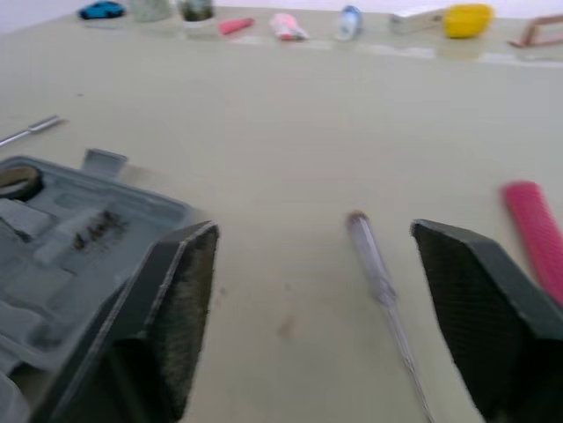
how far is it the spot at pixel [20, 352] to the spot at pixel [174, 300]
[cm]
Around 14.0 cm, point to point.

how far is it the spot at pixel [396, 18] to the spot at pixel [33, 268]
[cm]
Around 59.1 cm, point to point.

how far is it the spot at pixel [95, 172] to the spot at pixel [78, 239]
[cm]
Around 7.3 cm, point to point.

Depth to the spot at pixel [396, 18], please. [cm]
Somewhere near 55.0 cm.

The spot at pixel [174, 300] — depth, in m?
The spot at pixel [174, 300] sits about 0.065 m away.

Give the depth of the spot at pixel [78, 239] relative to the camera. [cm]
21.6 cm from the camera.

